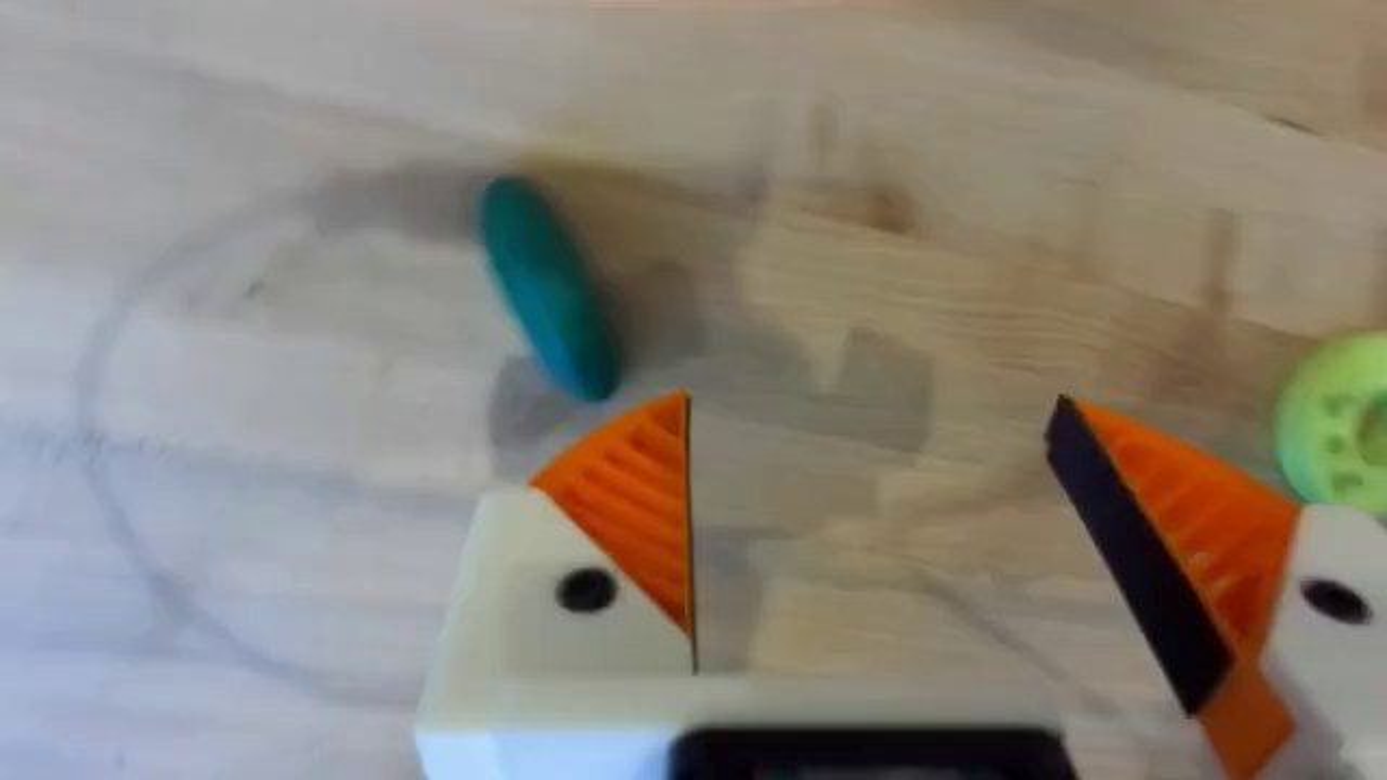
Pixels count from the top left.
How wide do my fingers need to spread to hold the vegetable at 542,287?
My estimate is 3.2 centimeters.
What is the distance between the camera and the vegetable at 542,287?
It's roughly 27.9 centimeters from the lens.
